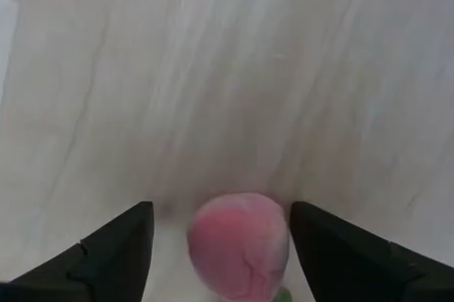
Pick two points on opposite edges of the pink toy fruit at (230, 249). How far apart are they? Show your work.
Actual span ≈ 2.8 cm
Opposite edges: (189, 249), (287, 249)
Span in pixels = 287 − 189 = 98 px
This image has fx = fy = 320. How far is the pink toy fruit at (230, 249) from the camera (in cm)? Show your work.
Distance = focal length × actual span / span in pixels = 320 × 2.8 / 98 = 9.1 cm
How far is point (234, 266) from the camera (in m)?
0.089
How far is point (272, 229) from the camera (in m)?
0.090
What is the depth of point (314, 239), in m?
0.089
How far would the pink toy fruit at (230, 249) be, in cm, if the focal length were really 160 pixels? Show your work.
Distance = focal length × actual span / span in pixels = 160 × 2.8 / 98 = 4.6 cm
